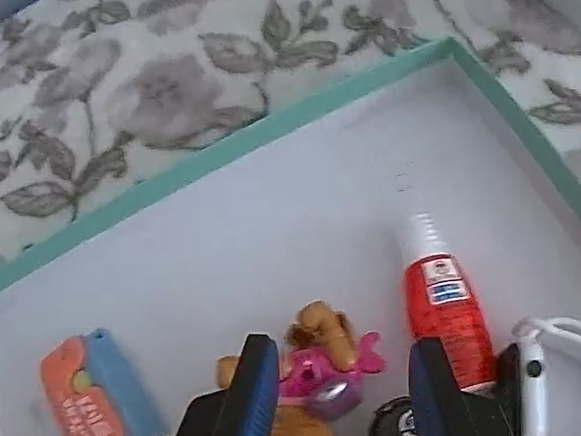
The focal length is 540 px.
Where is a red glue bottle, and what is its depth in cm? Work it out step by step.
Position in the image: (440, 301)
Edges: (408, 314), (473, 292)
Size in pixels = sqrt((473 - 408)^2 + (314 - 292)^2) = 69 px
True size ≈ 2.6 cm
Distance from the camera = focal length * true size / size in pixels = 540 * 2.6 / 69 = 20.3 cm
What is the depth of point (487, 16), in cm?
27.7
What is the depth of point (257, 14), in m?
0.310
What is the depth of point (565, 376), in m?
0.187
